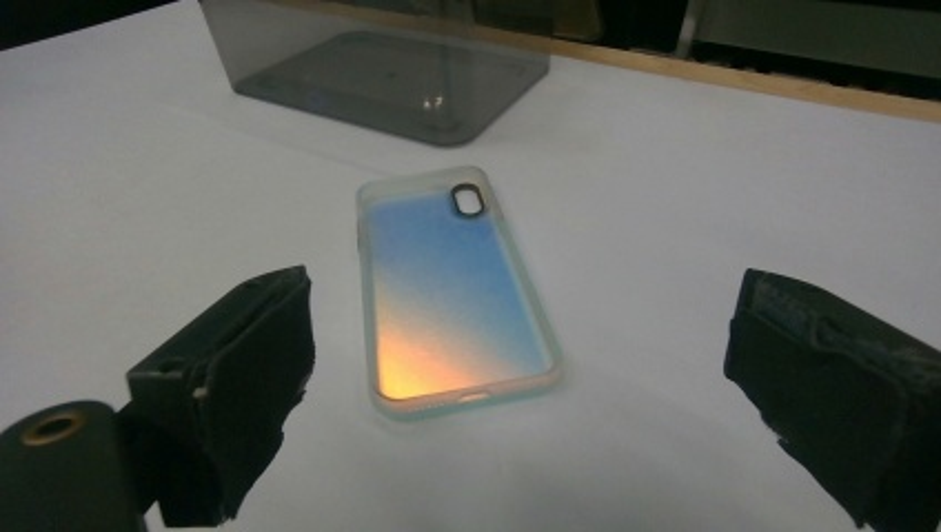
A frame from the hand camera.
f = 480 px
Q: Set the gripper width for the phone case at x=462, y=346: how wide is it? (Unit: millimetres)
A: 76 mm
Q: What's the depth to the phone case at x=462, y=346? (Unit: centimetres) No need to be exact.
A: 20 cm
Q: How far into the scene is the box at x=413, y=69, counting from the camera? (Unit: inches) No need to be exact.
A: 11 in
